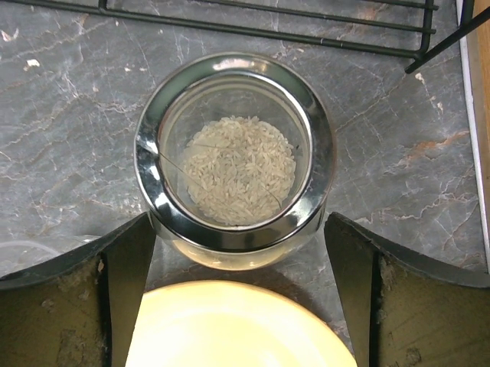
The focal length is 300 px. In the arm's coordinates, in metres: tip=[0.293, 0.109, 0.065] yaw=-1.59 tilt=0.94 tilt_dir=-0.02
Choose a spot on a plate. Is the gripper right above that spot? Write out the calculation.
Plate: at (204, 323)
Going straight down, the gripper lands at: (239, 220)
Error right in the picture ~ -0.023 m
Error up in the picture ~ -0.068 m
Picture right, in the arm's axes = (cos(yaw), sin(yaw)) = (cos(-1.59), sin(-1.59)) = (-0.019, -1.000)
Picture up, in the arm's axes = (-sin(yaw), cos(yaw)) = (1.000, -0.019)
Move = error right * picture right + error up * picture up = -0.023 * (-0.019, -1.000) + (-0.068) * (1.000, -0.019) = (-0.068, 0.024) m
Target = tip + move = (0.293, 0.109) + (-0.068, 0.024) = (0.225, 0.133) m
Length of the move = sqrt((-0.068)**2 + 0.024**2) = 0.072 m
Lined up (within 0.02 m)? 0.072 >= 0.02, so no
